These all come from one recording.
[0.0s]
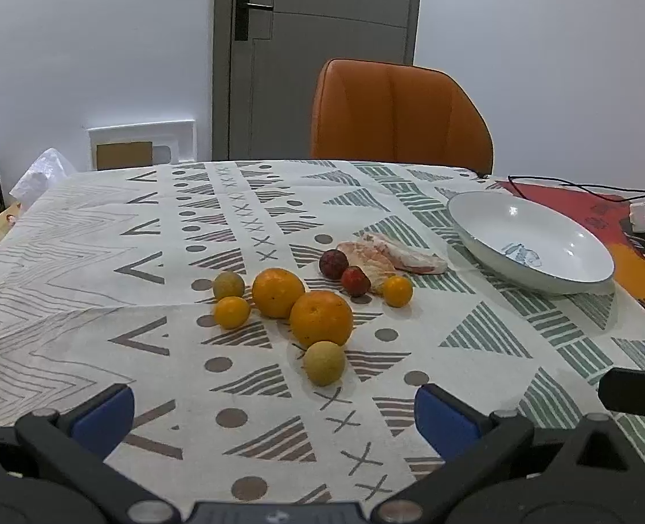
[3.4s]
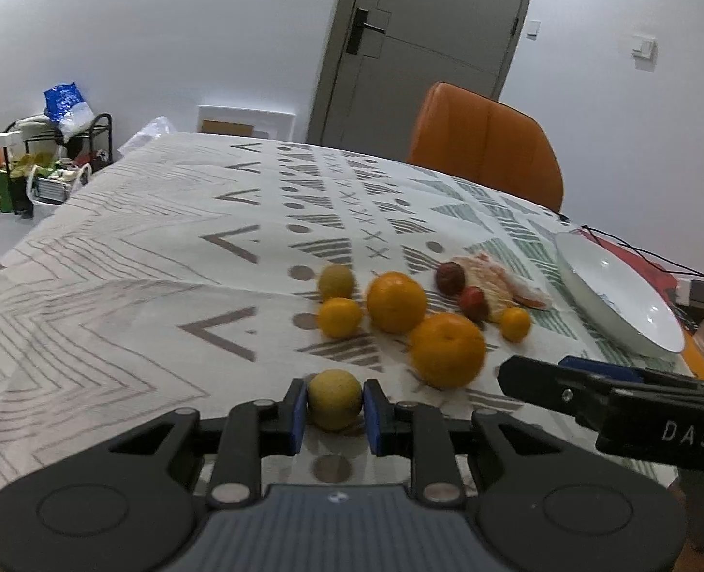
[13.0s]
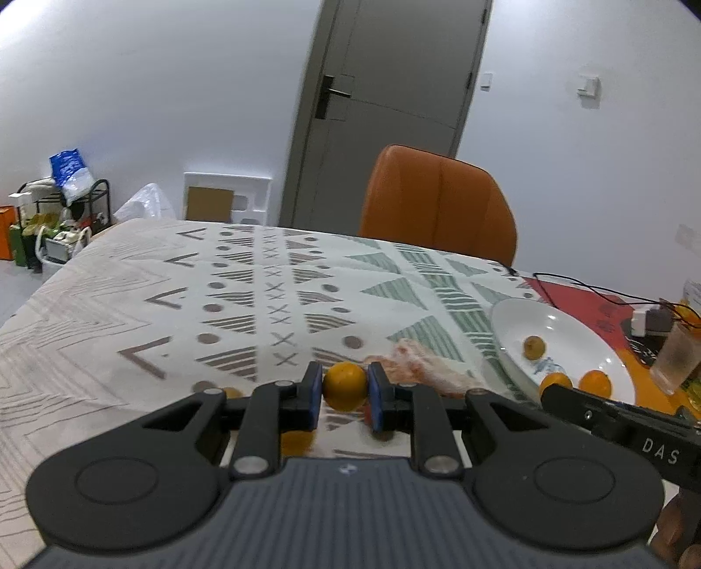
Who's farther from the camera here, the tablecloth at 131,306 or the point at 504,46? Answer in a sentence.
The point at 504,46 is further away.

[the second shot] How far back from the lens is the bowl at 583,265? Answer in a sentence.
The camera is 39.1 centimeters from the bowl at 583,265.

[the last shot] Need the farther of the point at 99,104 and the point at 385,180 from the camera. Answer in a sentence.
My answer is the point at 99,104.

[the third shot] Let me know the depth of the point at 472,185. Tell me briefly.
Close to 82.5 centimeters.

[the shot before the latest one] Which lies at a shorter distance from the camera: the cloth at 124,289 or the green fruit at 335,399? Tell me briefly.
Looks like the green fruit.

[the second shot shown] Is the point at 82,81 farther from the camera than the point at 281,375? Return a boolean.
True

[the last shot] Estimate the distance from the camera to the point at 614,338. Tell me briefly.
Depth: 45.2 centimeters.

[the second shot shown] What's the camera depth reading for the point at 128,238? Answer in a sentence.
I'd estimate 23.1 centimeters.

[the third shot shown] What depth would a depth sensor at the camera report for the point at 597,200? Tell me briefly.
Looks like 80.2 centimeters.

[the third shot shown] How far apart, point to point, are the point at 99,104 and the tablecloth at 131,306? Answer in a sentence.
They're about 175.4 centimeters apart.

